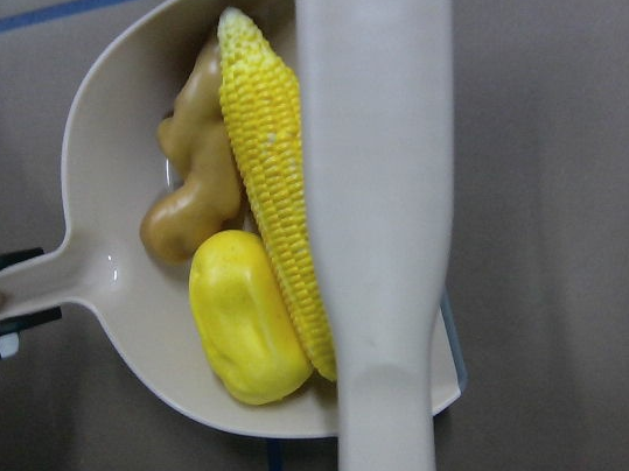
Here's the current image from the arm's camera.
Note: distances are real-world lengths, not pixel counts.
Q1. Tell me the distance between pixel (475, 469) and pixel (172, 317).
A1. 201 mm

Q2. How far back from pixel (172, 317) is pixel (82, 443) along the optical axis?
A2. 75 mm

Q3. I want to know how far pixel (55, 21) is from the camera.
A3. 390 mm

Q4. Estimate how far pixel (392, 455) lies from pixel (82, 443) in the physical scene.
A4. 341 mm

Q5. Where along the depth axis is pixel (55, 385), counting from the camera?
A5. 400 mm

Q6. What depth would a depth sensor at the camera report for pixel (582, 433)?
A6. 295 mm

Q7. Is pixel (392, 455) more distant from the camera than 60 mm? True or false?
A7. true

